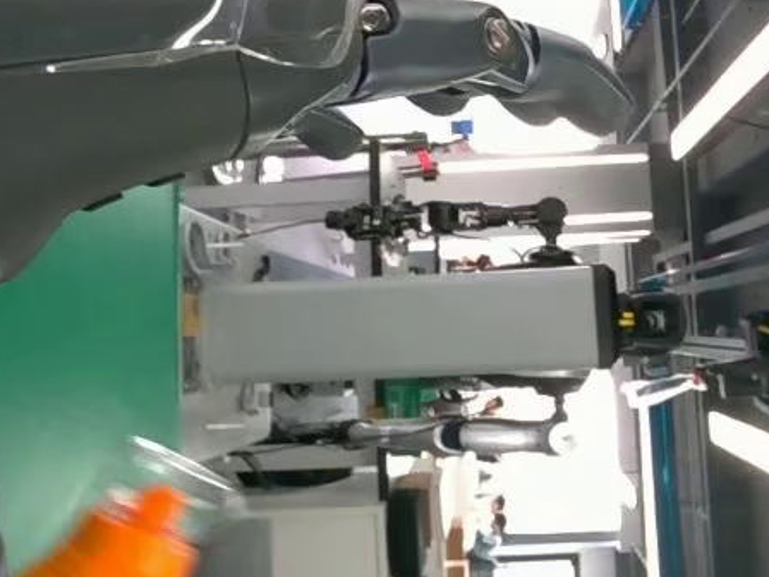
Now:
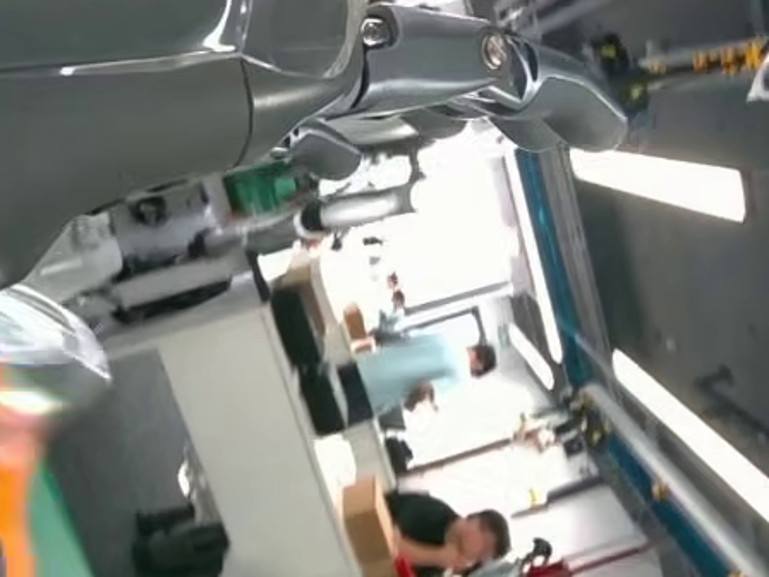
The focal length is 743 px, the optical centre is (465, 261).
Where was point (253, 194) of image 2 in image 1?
[398, 397]
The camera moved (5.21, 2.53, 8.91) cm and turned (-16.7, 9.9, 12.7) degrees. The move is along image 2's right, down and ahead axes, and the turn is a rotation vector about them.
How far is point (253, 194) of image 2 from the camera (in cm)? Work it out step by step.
Match in image 1: (398, 397)
Lens distortion: small
Corrected for the turn = (398, 397) rotated by (16.7, -9.9, -12.7) degrees = (275, 207)
Shift in x = 275 - 253 = 22 px
Pixels from centre = 275 - 465 = -190 px
Depth = (focal length · move right - pixels from centre · move ahead) / shift = (743 · 5.21 - (-190) · 8.91) / 22 = (3871.03 - (-1692.9)) / 22 = 5563.93 / 22 = 252.9 cm
